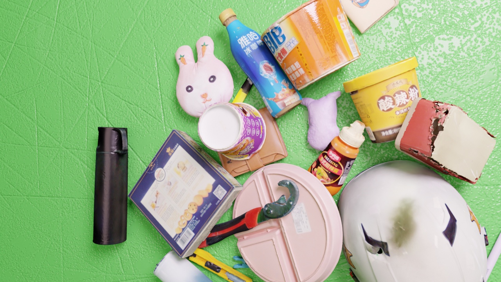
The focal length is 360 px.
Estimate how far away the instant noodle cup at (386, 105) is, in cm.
59.6
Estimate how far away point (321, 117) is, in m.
0.640
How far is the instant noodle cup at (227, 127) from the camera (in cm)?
64.5
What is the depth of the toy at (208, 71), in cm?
71.3
